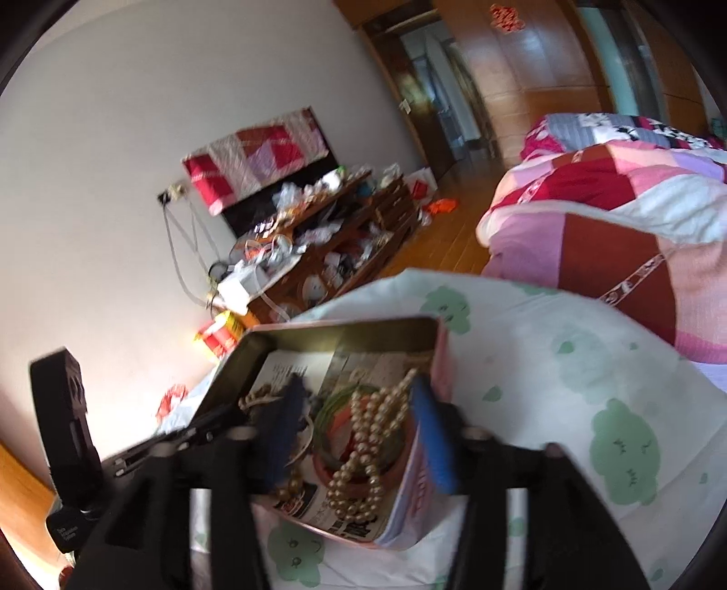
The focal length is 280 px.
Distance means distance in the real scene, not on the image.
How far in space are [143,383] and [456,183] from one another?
3100 mm

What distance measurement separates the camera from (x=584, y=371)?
5.18 inches

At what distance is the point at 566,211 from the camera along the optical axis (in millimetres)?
316

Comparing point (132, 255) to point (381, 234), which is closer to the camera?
point (132, 255)

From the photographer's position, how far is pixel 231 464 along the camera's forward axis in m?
0.06

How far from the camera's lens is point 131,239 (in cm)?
102.9

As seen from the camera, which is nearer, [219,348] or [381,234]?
[219,348]

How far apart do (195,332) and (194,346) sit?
0.08 meters

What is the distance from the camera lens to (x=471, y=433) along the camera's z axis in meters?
0.08

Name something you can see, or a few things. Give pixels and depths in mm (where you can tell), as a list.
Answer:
- tin (345,326): 228 mm
- pearl necklace (368,435)

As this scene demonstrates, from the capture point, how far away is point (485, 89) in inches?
71.77

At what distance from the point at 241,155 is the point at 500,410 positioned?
156.6cm

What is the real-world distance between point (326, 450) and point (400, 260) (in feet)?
5.24

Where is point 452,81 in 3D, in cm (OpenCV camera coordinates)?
(131.8, -308.0, 261.6)

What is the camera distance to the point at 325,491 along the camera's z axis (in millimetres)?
158

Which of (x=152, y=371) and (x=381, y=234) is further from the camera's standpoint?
(x=381, y=234)

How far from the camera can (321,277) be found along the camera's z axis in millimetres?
1395

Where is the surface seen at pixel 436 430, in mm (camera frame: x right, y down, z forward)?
(27, 39, 82)
